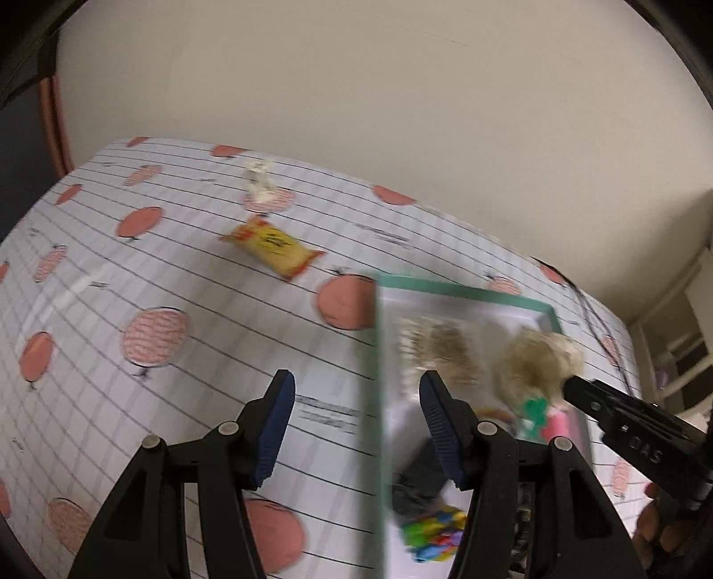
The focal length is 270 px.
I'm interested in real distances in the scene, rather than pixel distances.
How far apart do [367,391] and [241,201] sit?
0.264m

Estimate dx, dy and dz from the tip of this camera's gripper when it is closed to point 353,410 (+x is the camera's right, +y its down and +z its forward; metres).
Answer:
(-0.001, 0.041, 0.060)

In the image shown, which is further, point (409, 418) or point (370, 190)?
point (370, 190)

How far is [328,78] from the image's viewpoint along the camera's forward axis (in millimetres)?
324

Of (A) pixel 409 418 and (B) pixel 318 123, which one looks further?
(B) pixel 318 123

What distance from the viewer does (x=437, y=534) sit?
12.7 cm

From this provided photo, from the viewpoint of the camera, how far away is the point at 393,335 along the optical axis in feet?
0.695

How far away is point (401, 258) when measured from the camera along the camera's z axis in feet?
0.965

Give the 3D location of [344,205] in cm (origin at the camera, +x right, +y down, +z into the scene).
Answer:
(-1.4, -12.7, 32.9)

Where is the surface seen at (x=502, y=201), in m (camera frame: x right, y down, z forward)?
(0.251, -0.179, 0.394)

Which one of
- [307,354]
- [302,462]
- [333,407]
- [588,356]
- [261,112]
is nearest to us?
[302,462]

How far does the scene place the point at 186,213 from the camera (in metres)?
0.273

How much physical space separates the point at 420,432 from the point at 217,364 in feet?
0.530

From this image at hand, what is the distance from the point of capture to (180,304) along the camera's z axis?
0.206 m

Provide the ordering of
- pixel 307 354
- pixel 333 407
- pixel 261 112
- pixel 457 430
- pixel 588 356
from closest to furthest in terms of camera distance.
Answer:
1. pixel 457 430
2. pixel 333 407
3. pixel 307 354
4. pixel 588 356
5. pixel 261 112

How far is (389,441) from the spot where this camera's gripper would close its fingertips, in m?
0.081

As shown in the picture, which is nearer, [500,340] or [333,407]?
[333,407]

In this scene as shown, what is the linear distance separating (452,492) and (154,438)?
0.194 meters

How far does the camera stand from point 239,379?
0.605ft

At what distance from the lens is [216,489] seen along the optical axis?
0.050 meters

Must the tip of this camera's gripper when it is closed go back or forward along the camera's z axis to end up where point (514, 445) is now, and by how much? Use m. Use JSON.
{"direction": "back", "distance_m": 0.068}

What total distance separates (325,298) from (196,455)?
18.7cm

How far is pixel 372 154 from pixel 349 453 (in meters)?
0.429

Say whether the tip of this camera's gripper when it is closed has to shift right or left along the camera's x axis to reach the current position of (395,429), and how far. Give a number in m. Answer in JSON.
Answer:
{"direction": "right", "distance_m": 0.029}

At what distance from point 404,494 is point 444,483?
31mm

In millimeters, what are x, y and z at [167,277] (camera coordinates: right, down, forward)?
(-182, -28, 218)

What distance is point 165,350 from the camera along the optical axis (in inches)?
7.11
